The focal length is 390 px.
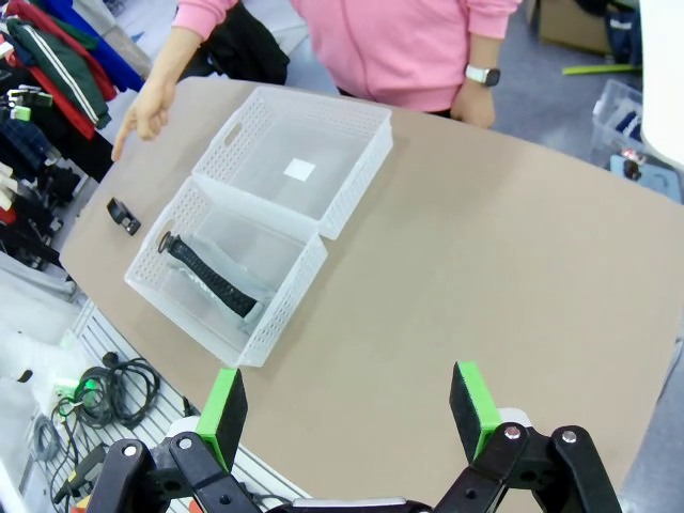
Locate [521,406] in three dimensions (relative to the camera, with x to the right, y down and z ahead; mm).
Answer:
(213, 171, 409)

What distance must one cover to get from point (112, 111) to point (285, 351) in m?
3.513

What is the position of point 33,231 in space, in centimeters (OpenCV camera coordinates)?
(-227.7, -23.8, 221.3)

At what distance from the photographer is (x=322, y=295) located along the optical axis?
54.7 centimetres

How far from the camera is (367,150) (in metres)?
0.534

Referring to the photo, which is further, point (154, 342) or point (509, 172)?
point (154, 342)

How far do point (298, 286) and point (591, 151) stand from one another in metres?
1.604

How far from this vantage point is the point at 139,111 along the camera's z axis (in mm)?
571

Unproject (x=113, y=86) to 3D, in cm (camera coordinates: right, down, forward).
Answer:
(-115.7, -89.8, 158.2)

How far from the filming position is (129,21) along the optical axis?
3.952 metres

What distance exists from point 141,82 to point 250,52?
620 millimetres

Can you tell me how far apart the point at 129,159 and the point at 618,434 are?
3.619ft

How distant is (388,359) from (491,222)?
0.234m

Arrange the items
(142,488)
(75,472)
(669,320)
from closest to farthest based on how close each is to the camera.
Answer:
(142,488) < (669,320) < (75,472)

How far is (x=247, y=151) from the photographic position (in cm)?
70.3

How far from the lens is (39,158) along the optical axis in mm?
1345

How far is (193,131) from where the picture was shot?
80.3 centimetres

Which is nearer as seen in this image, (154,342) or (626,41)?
(154,342)

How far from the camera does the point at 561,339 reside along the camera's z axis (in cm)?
42.4

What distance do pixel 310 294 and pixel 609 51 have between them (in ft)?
7.274

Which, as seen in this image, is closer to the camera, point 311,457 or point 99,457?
point 311,457

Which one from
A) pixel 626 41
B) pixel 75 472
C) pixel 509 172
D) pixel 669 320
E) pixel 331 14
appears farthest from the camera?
pixel 626 41

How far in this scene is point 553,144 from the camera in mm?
1528
